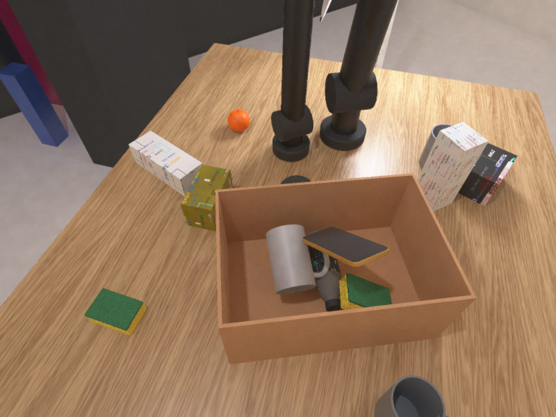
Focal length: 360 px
whether the box at pixel (165, 161) is farther from the viewer than the spot at pixel (445, 351)
A: No B: Yes
B

I'm checking: the sponge at pixel (362, 293) further than 32 centimetres from the camera?
A: Yes B: No
A

am i right that the spot at pixel (453, 94) is further from camera than the phone at pixel (345, 246)
A: No B: Yes
B

